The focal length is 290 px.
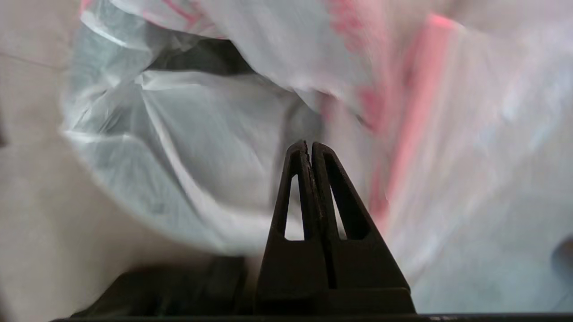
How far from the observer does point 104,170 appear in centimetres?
24.8

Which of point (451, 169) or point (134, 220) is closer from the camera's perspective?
point (451, 169)

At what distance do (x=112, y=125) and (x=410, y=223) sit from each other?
0.328 metres

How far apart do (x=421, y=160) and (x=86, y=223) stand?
2.276ft

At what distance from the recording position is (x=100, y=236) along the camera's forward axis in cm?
65.0

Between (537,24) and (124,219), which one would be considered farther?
(124,219)

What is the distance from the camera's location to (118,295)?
551 mm

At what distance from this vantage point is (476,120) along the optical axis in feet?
1.129

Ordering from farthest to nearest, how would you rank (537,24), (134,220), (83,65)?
(134,220), (537,24), (83,65)

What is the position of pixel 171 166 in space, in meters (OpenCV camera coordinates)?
(-0.100, 0.004, 0.249)

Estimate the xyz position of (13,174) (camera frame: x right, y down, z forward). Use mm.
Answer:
(-582, 29, 606)

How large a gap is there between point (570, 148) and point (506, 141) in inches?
7.98

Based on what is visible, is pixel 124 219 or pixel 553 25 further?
pixel 124 219

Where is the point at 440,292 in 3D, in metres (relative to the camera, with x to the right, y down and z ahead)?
(0.344, 0.294, 0.633)

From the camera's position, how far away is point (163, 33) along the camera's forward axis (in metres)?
0.227

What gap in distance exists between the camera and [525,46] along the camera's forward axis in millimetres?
347

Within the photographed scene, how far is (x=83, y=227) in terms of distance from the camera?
25.34 inches

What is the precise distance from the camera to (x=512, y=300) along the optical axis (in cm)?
62.5

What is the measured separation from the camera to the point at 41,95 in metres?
0.521

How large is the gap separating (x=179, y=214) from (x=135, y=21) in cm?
15.9

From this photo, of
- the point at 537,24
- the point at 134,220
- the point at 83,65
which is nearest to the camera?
the point at 83,65

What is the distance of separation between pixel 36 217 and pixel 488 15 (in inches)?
36.63

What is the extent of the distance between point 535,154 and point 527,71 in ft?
0.695
